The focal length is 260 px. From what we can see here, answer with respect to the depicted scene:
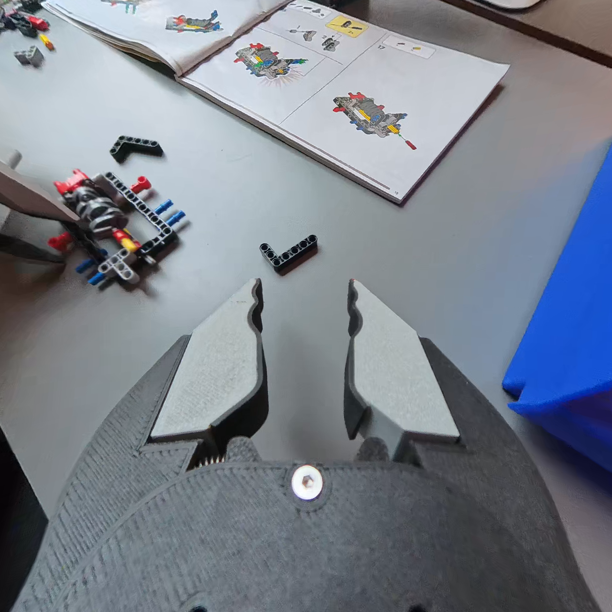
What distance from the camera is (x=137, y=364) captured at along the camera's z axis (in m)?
0.169

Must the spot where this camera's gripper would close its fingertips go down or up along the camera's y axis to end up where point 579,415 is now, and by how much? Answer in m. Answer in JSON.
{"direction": "down", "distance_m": 0.058}

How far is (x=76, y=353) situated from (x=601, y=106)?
484 millimetres

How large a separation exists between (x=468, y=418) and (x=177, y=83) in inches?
14.83

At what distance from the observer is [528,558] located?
0.136 ft

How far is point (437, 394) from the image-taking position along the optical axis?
0.072 metres

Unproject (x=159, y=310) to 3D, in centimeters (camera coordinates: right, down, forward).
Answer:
(-10.4, 0.3, 18.2)

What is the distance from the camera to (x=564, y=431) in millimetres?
114

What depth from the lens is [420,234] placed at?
0.197 metres

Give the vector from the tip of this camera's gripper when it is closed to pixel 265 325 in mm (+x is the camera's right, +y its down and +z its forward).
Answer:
(-28, 28, 23)

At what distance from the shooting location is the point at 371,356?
8.4cm

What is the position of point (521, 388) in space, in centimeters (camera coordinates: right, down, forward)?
(11.7, 4.5, 14.0)

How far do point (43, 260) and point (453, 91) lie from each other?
373 millimetres

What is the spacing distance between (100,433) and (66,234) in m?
0.211

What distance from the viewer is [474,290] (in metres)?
0.179

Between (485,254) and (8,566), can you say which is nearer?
(485,254)

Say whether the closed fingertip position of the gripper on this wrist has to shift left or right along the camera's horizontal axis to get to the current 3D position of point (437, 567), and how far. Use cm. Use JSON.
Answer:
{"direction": "right", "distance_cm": 2.1}

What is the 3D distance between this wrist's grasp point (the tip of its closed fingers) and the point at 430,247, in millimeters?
106

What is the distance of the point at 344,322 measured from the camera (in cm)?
17.4

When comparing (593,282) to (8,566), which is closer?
(593,282)

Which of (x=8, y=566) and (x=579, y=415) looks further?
(x=8, y=566)

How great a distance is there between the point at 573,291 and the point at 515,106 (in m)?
0.211

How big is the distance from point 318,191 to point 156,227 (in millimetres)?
130

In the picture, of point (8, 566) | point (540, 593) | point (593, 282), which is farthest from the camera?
point (8, 566)

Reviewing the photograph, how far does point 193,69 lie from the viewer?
26.9 cm

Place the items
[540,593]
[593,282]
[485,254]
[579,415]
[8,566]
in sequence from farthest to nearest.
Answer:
[8,566], [485,254], [593,282], [579,415], [540,593]

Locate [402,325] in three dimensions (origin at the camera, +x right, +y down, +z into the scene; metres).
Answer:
(0.037, 0.008, 0.098)
